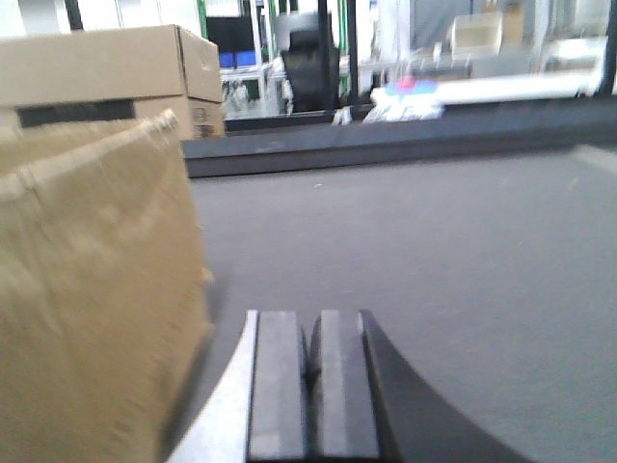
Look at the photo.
(1) Say the depth of the dark rail at (386, 140).
Options: 988 mm | 1683 mm | 580 mm
Solution: 988 mm
(2) The spot at (14, 50) to the dark rail at (386, 140), how far?
Options: 377 mm | 172 mm | 825 mm
Solution: 825 mm
(3) Is the spot at (123, 243) or the spot at (14, 50) the nearer one?
Options: the spot at (123, 243) | the spot at (14, 50)
Solution: the spot at (123, 243)
(4) What's the camera's distance to the spot at (162, 363)?
Options: 61 mm | 287 mm | 132 mm
Solution: 287 mm
(5) Guess how far the spot at (172, 144) is from the lens.
Options: 676 mm | 317 mm
Solution: 317 mm
(6) What's the camera's distance to the spot at (165, 312)?
Options: 576 mm | 315 mm
Solution: 315 mm
(7) How far from the camera would you say the spot at (356, 408) is?
Options: 143 mm | 83 mm | 48 mm
Solution: 83 mm
(8) In this picture, how far from the camera is the spot at (3, 57)?
Options: 4103 mm | 2033 mm | 1008 mm
Solution: 1008 mm
